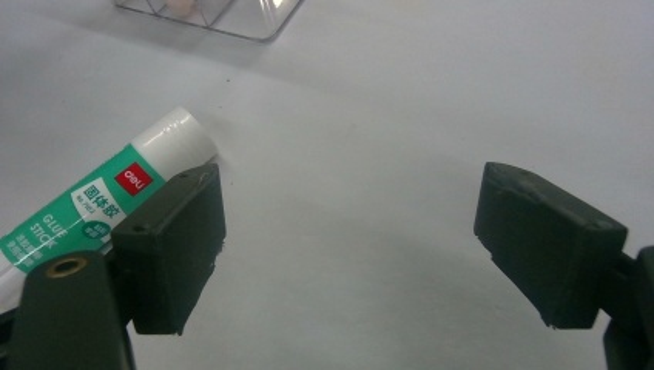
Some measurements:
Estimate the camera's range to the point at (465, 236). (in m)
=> Estimated at 0.130 metres.
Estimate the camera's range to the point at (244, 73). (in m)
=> Estimated at 0.184 metres.
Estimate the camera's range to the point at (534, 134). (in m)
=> Estimated at 0.148 metres.
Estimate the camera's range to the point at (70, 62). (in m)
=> Estimated at 0.202 metres.
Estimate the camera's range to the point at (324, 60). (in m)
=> Estimated at 0.182 metres.
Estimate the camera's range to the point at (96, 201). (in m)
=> Estimated at 0.126 metres.
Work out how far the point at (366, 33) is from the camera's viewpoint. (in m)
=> Somewhere near 0.190 metres.
